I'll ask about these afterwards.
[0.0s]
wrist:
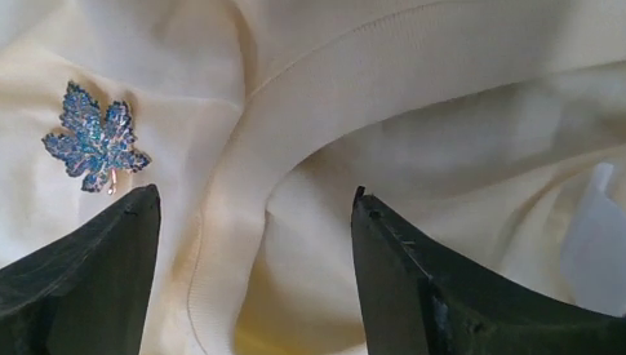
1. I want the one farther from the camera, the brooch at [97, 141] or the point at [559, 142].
the brooch at [97, 141]
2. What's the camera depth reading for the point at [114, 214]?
around 4.6 inches
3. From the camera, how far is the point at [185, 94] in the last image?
around 6.2 inches
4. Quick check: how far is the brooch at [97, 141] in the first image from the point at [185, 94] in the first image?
around 1.9 inches
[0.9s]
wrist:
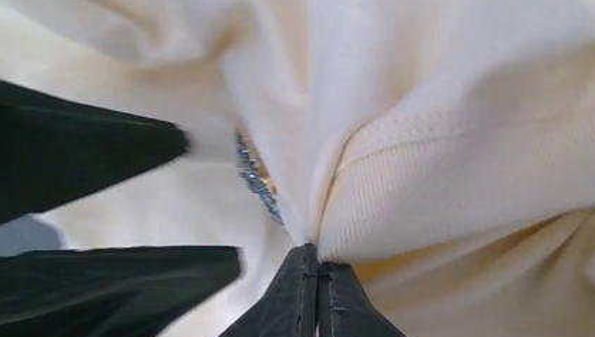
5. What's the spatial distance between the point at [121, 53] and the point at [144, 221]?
around 2.8 inches
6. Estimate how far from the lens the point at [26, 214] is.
around 8.5 inches
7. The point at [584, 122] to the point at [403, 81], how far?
around 1.7 inches
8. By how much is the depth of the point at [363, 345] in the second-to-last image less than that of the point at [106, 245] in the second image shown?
4.1 inches
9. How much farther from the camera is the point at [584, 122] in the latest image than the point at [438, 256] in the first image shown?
1.7 inches
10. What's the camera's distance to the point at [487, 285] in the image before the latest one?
around 3.4 inches
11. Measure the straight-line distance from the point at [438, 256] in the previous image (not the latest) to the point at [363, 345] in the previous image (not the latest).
around 3.6 inches
